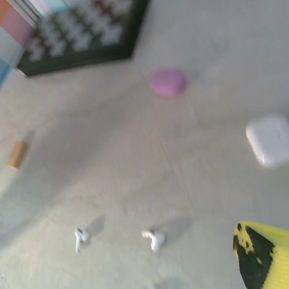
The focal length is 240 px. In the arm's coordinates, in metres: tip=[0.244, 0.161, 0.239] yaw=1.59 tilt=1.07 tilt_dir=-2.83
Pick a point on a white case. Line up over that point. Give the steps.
White case: at (274, 140)
Where the gripper would land: (211, 266)
Gap right in the image ≈ 0.099 m
Gap up in the image ≈ 0.122 m
Image right, in the arm's axes = (cos(yaw), sin(yaw)) = (cos(1.59), sin(1.59)) = (-0.019, 1.000)
Image up, in the arm's axes = (-sin(yaw), cos(yaw)) = (-1.000, -0.019)
Move = gap right × image right + gap up × image up = 0.099 × (-0.019, 1.000) + 0.122 × (-1.000, -0.019) = (-0.124, 0.097) m
New position = tip + move = (0.244, 0.161) + (-0.124, 0.097) = (0.120, 0.258) m
Distance to move = √((-0.124)² + 0.097²) = 0.157 m
Lined up to begin with (within 0.02 m)? 0.157 ≥ 0.02, so no
